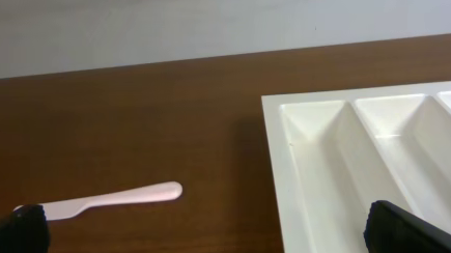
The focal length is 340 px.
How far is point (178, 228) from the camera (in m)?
0.294
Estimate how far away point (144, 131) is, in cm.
43.1
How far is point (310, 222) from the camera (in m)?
0.284
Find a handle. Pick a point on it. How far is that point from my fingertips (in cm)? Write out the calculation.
Where the fingertips would meet: at (206, 220), depth ≈ 9.5 cm
Handle: at (161, 192), depth ≈ 33.2 cm
Forward = object depth - fingertip depth = 33.2 - 9.5 = 23.7 cm
Right of the fingertips ≈ -4.7 cm
Down from the fingertips ≈ 5.6 cm
Distance = √(forward² + right² + down²) = √(23.7² + (-4.7)² + 5.6²) = 24.8 cm
